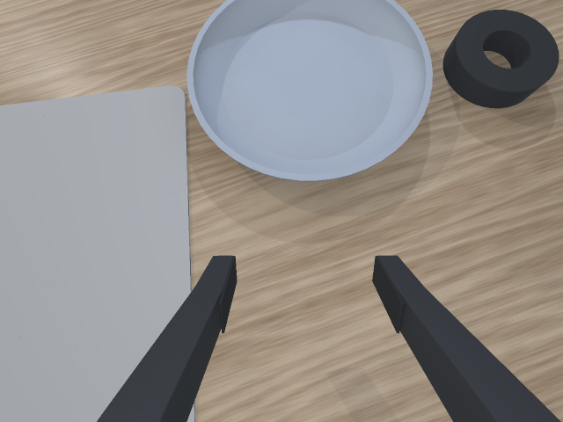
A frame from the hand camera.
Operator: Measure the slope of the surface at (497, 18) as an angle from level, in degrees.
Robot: around 0 degrees
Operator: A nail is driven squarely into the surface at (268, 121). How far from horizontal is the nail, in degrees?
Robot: around 90 degrees
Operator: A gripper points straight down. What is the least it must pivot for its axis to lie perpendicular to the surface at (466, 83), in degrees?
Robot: around 90 degrees
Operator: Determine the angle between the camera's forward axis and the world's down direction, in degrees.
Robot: around 15 degrees
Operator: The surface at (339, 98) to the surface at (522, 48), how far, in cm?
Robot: around 13 cm
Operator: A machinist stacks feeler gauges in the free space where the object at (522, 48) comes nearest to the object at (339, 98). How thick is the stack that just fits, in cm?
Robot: around 2 cm
